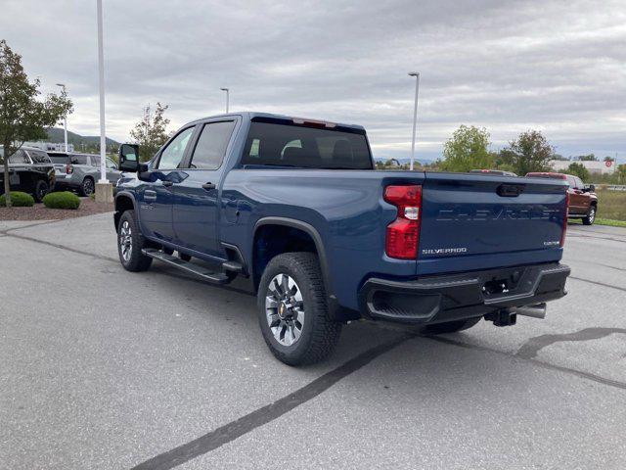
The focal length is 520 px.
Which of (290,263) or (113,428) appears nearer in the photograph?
(113,428)

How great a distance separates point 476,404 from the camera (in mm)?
3484

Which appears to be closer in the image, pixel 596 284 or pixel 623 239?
pixel 596 284

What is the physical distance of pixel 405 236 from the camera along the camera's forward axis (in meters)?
3.15

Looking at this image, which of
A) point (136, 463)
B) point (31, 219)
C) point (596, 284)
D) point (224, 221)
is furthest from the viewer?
point (31, 219)

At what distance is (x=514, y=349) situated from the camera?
461 centimetres

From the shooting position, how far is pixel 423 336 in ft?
16.0

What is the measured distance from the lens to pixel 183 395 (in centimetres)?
345

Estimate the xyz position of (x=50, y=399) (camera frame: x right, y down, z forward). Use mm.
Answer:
(-1656, 1039, 3311)

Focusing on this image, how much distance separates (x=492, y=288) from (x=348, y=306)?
3.42ft

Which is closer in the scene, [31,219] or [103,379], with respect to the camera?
[103,379]

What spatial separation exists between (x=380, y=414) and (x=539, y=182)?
6.62 feet

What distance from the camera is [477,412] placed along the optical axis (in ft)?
11.1

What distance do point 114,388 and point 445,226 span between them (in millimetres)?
2417

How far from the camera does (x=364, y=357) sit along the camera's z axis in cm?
427

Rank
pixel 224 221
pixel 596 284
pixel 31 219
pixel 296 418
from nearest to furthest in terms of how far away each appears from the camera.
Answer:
pixel 296 418 < pixel 224 221 < pixel 596 284 < pixel 31 219

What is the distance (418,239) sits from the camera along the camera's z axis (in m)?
3.15

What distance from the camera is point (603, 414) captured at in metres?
3.38

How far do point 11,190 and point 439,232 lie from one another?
1670 centimetres

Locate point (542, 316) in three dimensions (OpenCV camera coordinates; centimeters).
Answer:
(173, 62, 397)

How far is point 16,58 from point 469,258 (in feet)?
49.9

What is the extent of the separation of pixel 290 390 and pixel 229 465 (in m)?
0.96

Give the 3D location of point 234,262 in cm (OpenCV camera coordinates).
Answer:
(-71, 25, 475)
